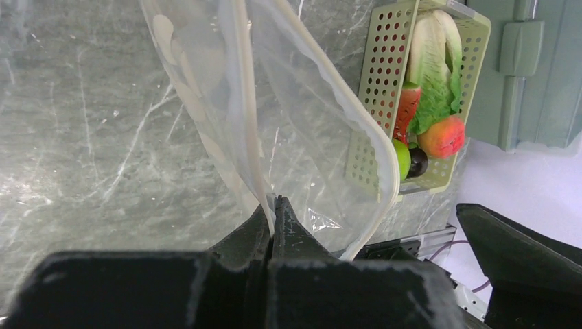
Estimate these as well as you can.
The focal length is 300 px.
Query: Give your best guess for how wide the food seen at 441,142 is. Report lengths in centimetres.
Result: Around 7.1 cm across.
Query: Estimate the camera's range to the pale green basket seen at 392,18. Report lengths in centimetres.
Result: It's 40.1 cm away.
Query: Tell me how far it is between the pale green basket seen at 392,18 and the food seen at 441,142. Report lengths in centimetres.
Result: The distance is about 21.2 cm.
